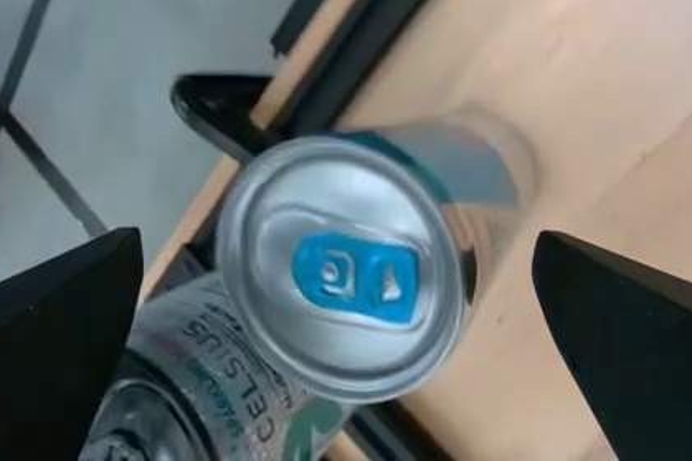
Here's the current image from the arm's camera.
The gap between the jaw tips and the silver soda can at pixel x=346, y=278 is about 1 cm.
